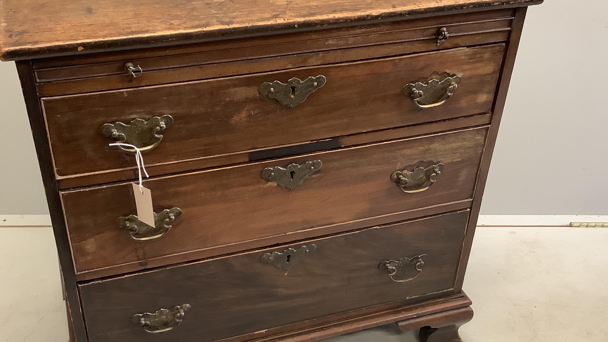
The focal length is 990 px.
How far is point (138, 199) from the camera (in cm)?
141.9
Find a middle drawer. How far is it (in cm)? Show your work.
Location: (267, 202)
Edges: (70, 240), (479, 158)
Size in pixels = sqrt((479 - 70)^2 + (240 - 158)^2) = 417 px
Real size ≈ 64.9 cm
Depth = focal length * real size / size in pixels = 990 * 64.9 / 417 = 154.1 cm
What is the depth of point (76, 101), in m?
1.345
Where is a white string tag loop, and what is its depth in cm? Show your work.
Location: (137, 160)
Edges: (123, 142), (146, 178)
Size in pixels = sqrt((146 - 123)^2 + (178 - 142)^2) = 43 px
Real size ≈ 6.1 cm
Depth = focal length * real size / size in pixels = 990 * 6.1 / 43 = 140.4 cm
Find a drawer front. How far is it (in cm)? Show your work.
Location: (266, 52)
Edges: (36, 79), (512, 20)
Size in pixels = sqrt((512 - 36)^2 + (79 - 20)^2) = 480 px
Real size ≈ 67.5 cm
Depth = focal length * real size / size in pixels = 990 * 67.5 / 480 = 139.2 cm
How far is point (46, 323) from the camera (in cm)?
189.7
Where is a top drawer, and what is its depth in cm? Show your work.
Location: (264, 112)
Edges: (52, 143), (498, 74)
Size in pixels = sqrt((498 - 52)^2 + (143 - 74)^2) = 451 px
Real size ≈ 65.8 cm
Depth = focal length * real size / size in pixels = 990 * 65.8 / 451 = 144.4 cm
